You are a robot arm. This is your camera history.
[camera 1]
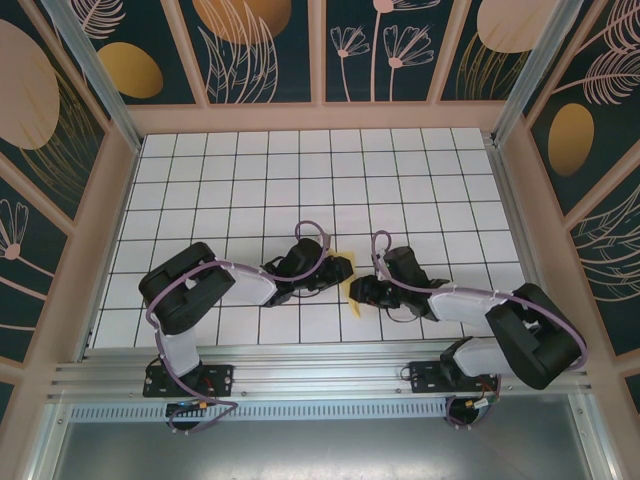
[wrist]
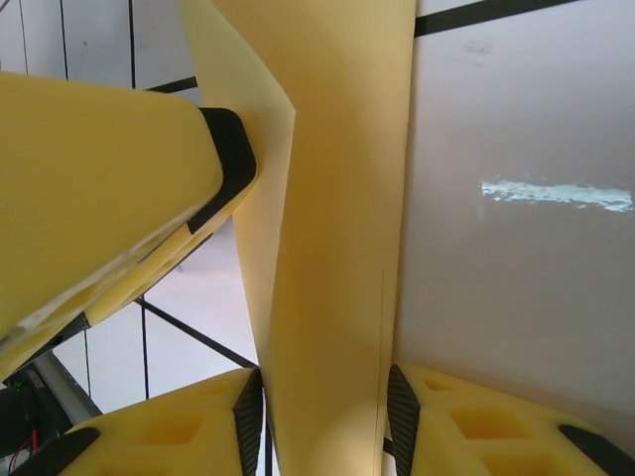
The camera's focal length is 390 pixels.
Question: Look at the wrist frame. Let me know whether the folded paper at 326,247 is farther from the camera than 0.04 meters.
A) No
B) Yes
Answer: B)

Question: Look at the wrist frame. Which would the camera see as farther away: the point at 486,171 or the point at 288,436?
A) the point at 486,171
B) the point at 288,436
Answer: B)

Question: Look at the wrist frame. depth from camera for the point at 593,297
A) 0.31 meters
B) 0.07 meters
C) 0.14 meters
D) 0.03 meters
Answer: B)

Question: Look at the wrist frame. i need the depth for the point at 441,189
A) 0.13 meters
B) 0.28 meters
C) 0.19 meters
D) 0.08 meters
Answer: D)

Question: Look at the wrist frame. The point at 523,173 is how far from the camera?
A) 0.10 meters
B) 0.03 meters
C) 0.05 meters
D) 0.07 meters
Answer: D)

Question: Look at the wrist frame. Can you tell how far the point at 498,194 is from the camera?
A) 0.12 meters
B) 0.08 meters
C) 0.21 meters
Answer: B)

